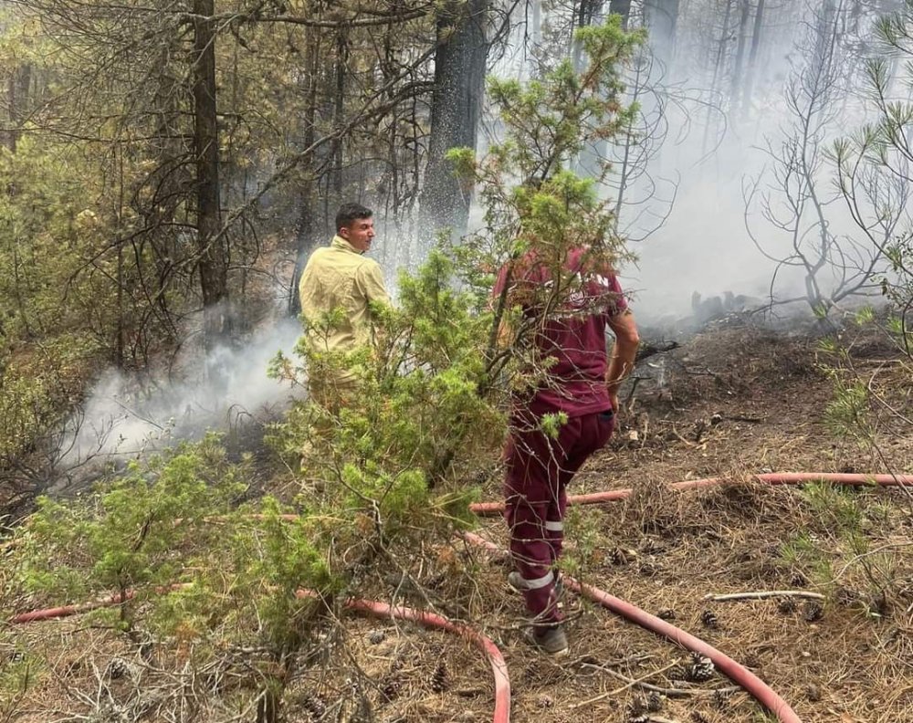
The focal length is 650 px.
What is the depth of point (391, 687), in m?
2.518
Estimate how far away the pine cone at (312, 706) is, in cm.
224.0
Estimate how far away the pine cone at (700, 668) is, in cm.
254.5
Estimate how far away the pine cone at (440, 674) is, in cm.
257.0
